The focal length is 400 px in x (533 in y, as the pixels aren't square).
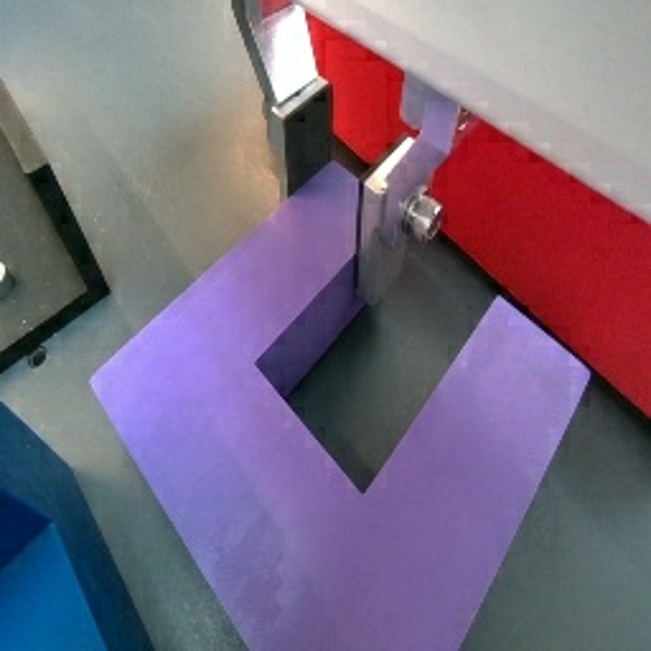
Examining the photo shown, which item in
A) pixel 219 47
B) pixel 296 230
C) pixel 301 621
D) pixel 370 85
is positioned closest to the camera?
pixel 301 621

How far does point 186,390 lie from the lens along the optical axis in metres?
0.117

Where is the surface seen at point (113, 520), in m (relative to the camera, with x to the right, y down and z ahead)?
(-0.064, 0.046, 0.123)

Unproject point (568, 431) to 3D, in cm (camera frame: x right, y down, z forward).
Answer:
(8.9, 2.8, 14.0)

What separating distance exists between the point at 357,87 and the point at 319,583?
5.91 inches

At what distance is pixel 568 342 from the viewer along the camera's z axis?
14.7cm

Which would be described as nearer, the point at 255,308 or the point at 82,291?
the point at 255,308

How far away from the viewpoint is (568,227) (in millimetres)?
129

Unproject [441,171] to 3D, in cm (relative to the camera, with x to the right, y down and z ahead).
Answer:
(5.0, -4.6, 15.9)

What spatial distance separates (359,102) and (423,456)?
124 mm

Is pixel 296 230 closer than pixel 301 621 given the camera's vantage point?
No

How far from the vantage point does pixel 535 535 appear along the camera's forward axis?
0.408ft

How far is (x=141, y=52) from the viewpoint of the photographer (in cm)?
23.9

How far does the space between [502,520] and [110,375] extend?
0.115m

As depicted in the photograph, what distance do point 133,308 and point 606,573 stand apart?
6.99 inches

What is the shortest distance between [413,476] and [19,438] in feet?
0.328

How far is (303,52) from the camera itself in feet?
0.453

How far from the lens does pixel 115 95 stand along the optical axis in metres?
0.219

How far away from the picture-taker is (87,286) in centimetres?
15.3

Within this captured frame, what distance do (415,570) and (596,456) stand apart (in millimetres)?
84

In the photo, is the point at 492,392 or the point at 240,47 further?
the point at 240,47

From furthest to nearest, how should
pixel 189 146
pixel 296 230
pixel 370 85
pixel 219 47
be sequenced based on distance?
pixel 219 47 → pixel 189 146 → pixel 370 85 → pixel 296 230

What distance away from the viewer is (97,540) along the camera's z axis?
0.113m
